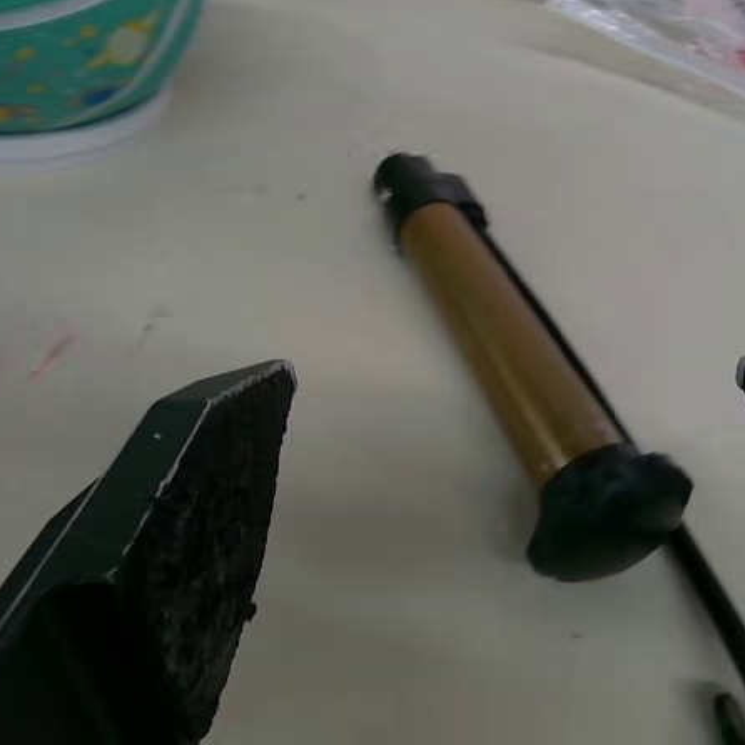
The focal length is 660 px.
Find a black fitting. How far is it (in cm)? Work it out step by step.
Pixel: (408, 184)
Endpoints: (378, 200), (471, 189)
Apparent size = √((471 - 378)² + (200 - 189)²) = 94 px
Real size ≈ 3.8 cm
Depth = focal length × real size / apparent size = 660 × 3.8 / 94 = 26.7 cm
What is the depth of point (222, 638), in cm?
7.3
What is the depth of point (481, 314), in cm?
21.0
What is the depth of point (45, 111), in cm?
26.6
